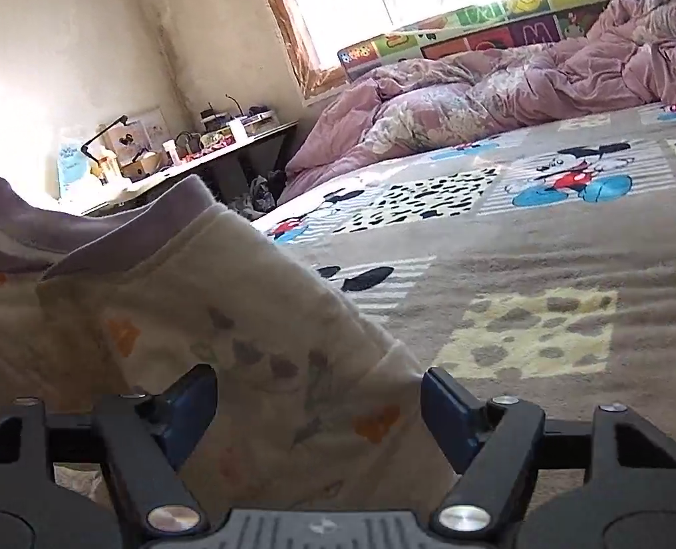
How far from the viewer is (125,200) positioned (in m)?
1.46

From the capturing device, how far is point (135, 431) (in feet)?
0.26

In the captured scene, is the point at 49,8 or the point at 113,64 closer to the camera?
the point at 49,8

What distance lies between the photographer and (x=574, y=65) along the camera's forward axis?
126.6 cm

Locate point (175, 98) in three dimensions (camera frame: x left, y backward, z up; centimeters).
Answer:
(85.4, -240.0, 92.7)

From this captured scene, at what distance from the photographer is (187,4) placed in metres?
2.15

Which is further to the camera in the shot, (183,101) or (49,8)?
(183,101)

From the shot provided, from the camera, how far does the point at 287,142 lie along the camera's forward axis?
2.20 meters

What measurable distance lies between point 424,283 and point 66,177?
1.78 m

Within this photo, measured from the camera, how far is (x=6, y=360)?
0.15 m

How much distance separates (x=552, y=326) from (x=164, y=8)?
2567 millimetres

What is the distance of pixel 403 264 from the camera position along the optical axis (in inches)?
24.32

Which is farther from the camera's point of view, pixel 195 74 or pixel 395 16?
pixel 195 74

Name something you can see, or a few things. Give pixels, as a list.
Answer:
- cluttered desk [186,155]

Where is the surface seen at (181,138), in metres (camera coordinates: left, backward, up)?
(0.723, -2.166, 0.629)

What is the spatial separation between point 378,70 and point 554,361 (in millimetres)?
1618

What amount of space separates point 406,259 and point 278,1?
178.4cm

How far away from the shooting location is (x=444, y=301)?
48.8cm
